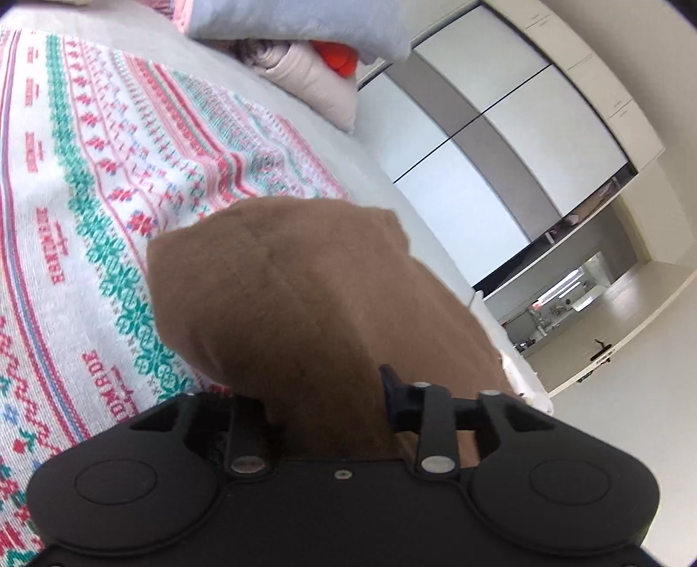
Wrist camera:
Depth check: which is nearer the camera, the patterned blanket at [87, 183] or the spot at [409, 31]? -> patterned blanket at [87, 183]
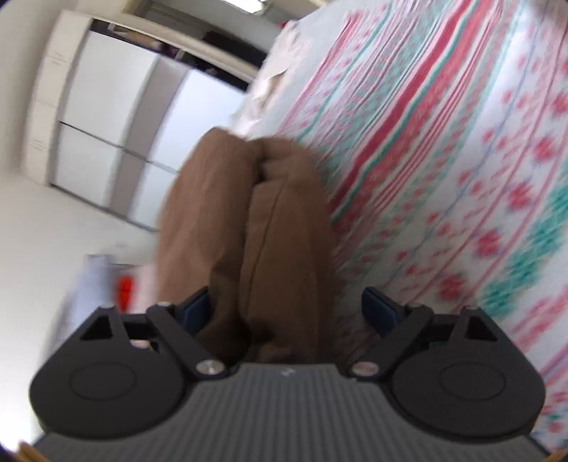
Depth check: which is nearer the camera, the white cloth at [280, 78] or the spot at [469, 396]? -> spot at [469, 396]
